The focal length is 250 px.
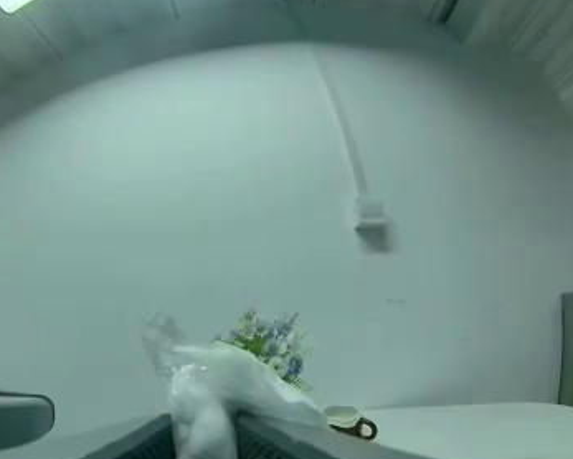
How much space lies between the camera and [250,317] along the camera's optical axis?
47.2 centimetres

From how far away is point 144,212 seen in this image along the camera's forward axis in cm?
73.3

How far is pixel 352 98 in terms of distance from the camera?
0.98 m

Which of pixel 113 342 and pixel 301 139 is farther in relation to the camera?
pixel 301 139

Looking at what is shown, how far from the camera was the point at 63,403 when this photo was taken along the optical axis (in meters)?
0.47

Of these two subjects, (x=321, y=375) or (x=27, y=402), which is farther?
(x=321, y=375)

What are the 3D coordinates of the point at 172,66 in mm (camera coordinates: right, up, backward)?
(-430, 732, -966)

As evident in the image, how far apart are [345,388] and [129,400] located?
0.66 meters

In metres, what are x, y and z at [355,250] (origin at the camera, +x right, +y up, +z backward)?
(0.209, -0.057, -0.779)

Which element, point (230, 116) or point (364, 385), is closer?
point (364, 385)

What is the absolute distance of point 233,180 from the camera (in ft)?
2.63

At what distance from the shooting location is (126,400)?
0.52 meters

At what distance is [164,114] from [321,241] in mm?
731

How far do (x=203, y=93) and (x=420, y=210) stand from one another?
0.86m

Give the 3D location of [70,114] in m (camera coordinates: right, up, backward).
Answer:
(-0.910, 0.599, -0.859)

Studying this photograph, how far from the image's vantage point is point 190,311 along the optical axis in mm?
650

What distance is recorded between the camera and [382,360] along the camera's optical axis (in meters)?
0.68

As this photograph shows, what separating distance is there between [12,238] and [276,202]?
42.16 inches

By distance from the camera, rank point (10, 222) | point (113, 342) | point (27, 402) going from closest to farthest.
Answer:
point (27, 402), point (113, 342), point (10, 222)

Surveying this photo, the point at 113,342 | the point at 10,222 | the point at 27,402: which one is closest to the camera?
the point at 27,402

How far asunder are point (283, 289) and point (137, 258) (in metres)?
0.46

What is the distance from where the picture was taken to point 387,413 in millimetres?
597

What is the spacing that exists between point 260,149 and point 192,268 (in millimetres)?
451
